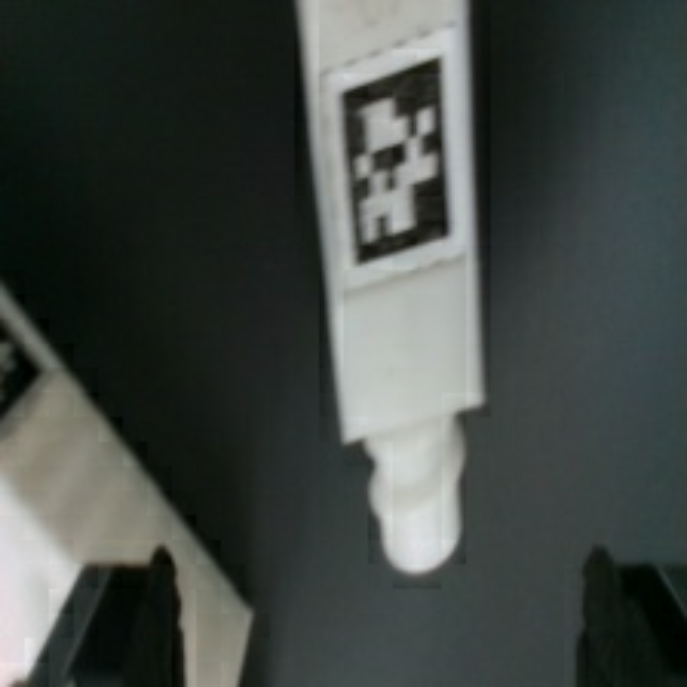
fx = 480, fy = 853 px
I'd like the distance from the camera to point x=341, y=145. 97 mm.
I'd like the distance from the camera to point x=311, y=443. 141 mm.
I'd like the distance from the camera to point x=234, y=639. 144 mm.
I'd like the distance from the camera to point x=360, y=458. 142 mm.
